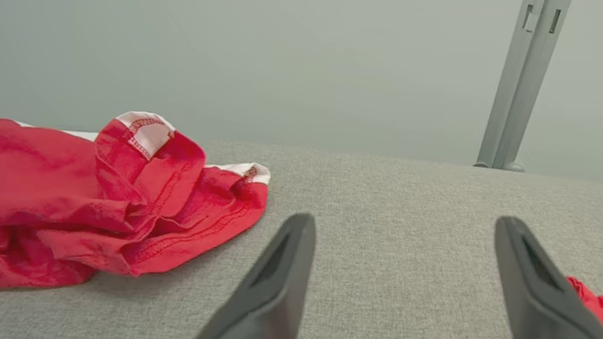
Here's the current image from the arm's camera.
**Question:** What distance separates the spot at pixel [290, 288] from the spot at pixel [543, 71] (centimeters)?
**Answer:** Around 73.6cm.

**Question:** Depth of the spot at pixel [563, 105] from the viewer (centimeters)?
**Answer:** It's 70.1cm away.

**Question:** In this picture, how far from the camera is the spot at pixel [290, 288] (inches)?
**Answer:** Estimated at 3.3in.

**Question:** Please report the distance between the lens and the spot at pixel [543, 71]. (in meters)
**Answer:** Looks like 0.680m.

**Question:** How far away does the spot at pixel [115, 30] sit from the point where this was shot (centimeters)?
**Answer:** Its depth is about 72.6cm.

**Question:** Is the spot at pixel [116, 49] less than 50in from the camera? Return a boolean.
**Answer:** True

